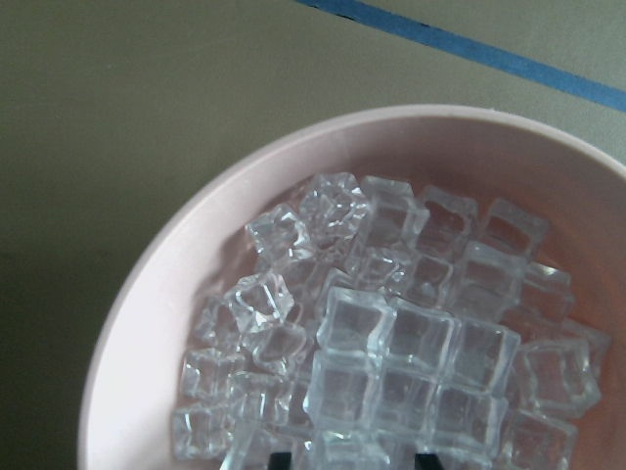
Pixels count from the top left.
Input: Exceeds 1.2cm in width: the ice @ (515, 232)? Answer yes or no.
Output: Yes
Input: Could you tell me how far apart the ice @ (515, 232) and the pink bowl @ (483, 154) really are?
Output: 4.6cm
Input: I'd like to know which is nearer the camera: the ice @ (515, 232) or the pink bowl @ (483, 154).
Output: The pink bowl
